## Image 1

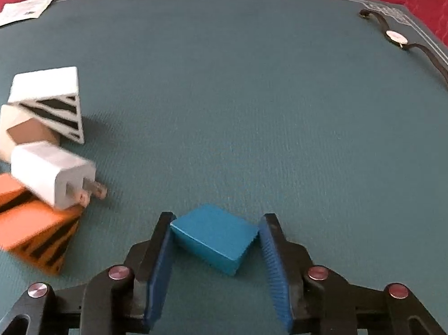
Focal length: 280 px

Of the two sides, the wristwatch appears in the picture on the right.
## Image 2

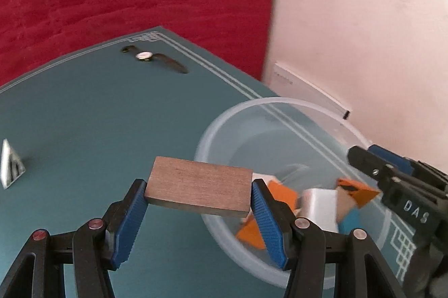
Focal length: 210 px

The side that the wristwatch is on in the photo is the left.
